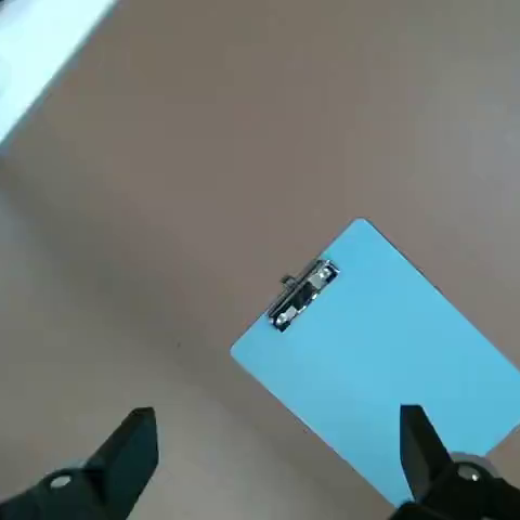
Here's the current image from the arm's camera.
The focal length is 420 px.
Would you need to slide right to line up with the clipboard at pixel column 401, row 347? yes
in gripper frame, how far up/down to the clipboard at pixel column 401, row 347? Move the gripper 8.4 cm down.
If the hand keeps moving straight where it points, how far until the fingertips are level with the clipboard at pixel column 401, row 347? Close to 32.7 cm.
